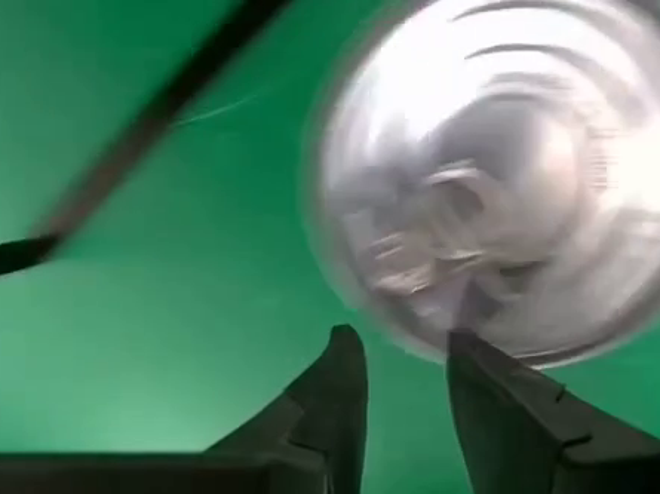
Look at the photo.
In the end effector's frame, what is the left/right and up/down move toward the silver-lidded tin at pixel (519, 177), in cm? right by 2.8 centimetres, up by 3.5 centimetres
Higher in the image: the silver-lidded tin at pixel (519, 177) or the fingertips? the silver-lidded tin at pixel (519, 177)
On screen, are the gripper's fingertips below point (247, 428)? no
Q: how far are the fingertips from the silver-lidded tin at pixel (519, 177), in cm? ~5.2 centimetres
